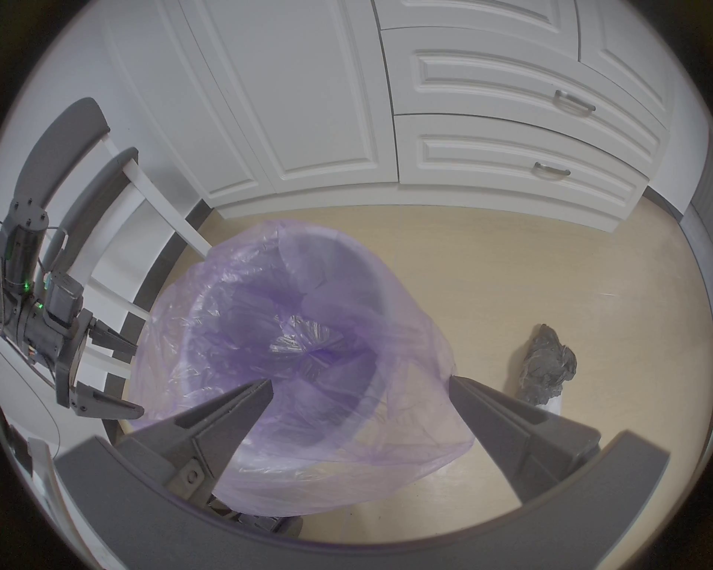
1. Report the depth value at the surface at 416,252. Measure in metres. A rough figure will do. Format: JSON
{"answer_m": 0.45}
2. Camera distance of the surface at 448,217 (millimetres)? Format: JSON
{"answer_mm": 494}
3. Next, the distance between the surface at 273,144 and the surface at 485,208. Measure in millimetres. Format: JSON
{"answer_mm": 632}
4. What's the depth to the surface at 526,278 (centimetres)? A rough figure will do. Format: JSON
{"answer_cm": 35}
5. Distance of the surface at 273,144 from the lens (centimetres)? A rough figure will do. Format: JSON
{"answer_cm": 43}
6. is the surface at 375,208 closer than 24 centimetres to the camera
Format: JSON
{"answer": false}
